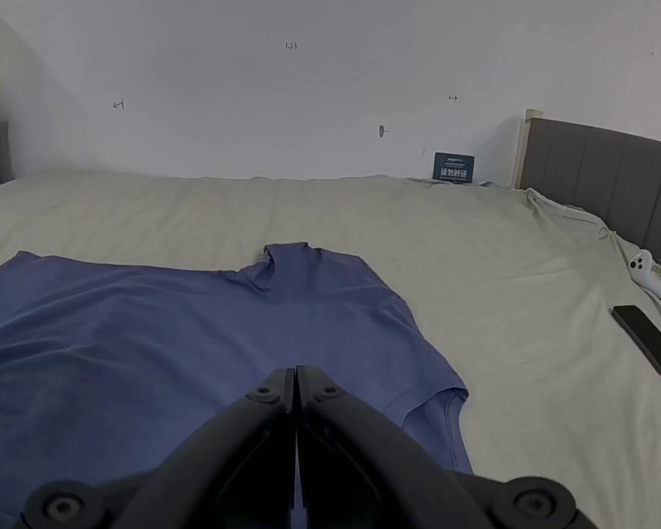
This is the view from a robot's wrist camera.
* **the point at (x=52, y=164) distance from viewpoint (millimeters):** 999
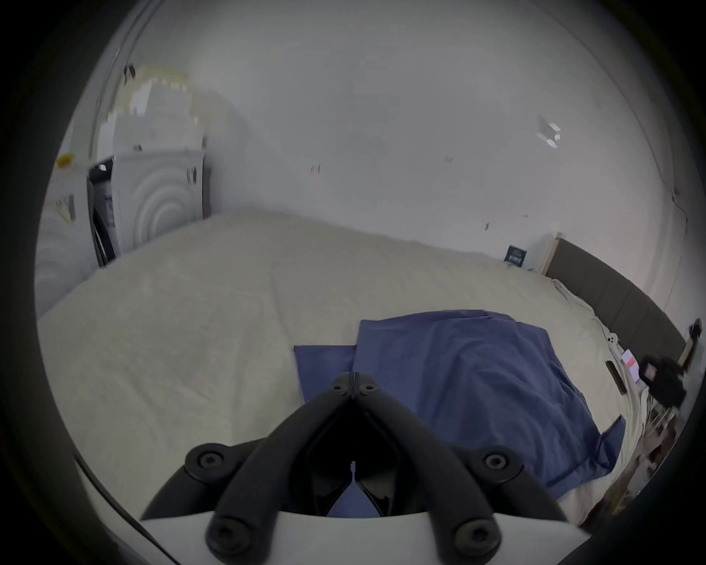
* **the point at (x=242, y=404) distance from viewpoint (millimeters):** 188
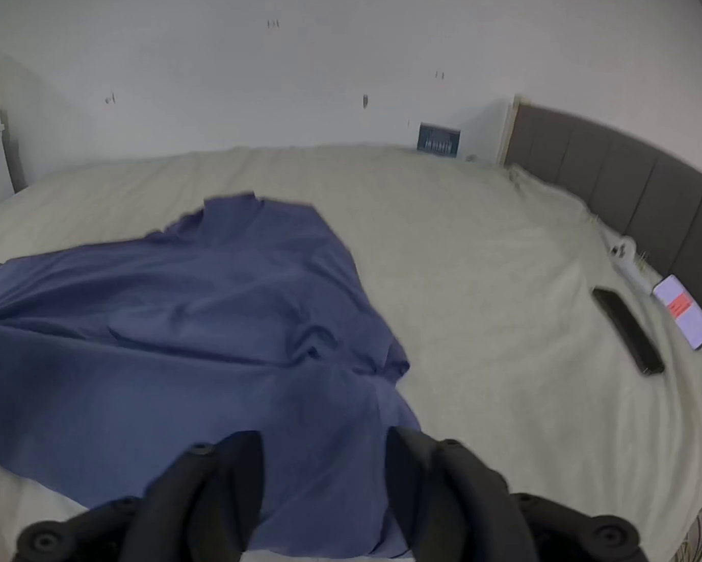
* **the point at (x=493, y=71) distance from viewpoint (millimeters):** 890
